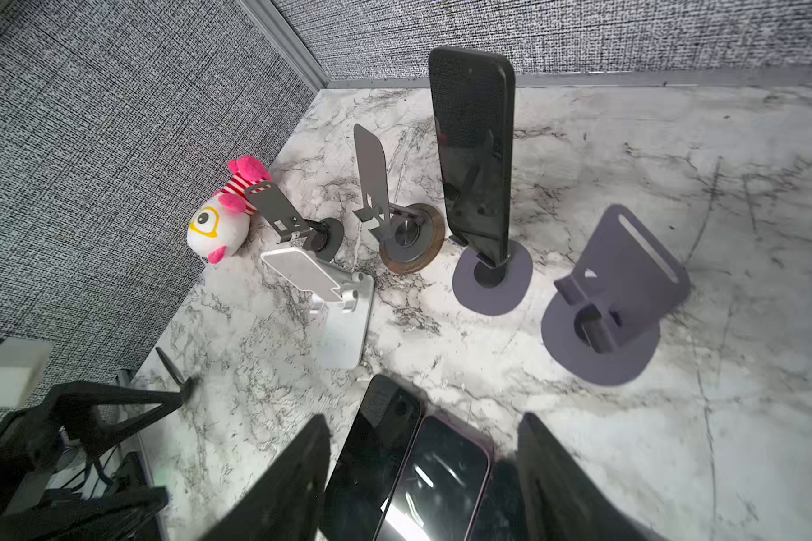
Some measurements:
(1) By the rule that equal-sized things look smaller with distance, which of two equal-sized objects at these positions would seem smallest, the black phone @ (446, 470) or the dark phone @ (470, 75)?
Options: the dark phone | the black phone
Solution: the black phone
(2) Which direction should the dark phone @ (470, 75) be pushed, away from the camera or toward the camera, so it ends up the same distance from the lens as the black phone @ (446, 470)?
Options: toward the camera | away from the camera
Solution: away from the camera
(3) Suppose the right side of the image were blacked out. Would the part of the phone stand @ (627, 284) be hidden?
Options: yes | no
Solution: yes
